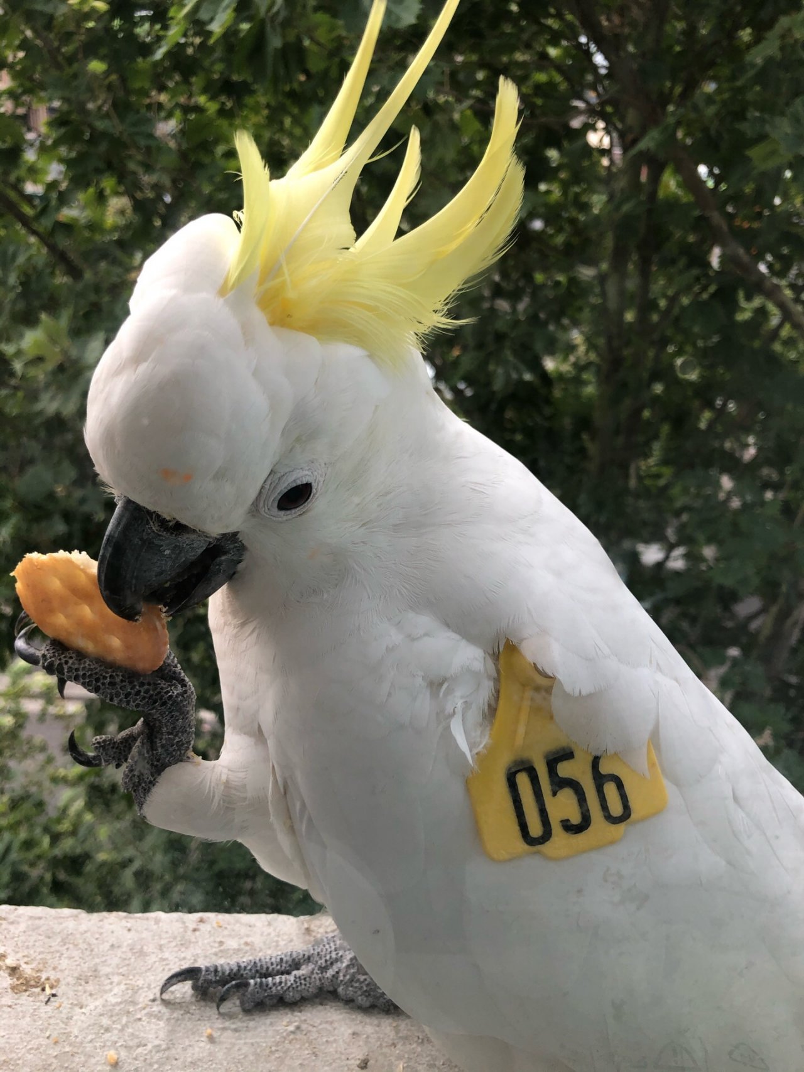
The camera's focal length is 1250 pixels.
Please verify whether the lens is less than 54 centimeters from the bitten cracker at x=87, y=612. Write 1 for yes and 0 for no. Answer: 1
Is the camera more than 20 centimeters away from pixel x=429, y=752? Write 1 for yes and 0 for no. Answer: 1
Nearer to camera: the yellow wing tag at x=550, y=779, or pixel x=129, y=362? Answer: pixel x=129, y=362
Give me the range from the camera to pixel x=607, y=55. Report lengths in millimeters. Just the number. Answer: 511
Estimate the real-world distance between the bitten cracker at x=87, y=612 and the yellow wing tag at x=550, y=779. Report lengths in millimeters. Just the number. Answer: 133
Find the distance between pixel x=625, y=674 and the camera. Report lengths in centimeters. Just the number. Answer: 32.4
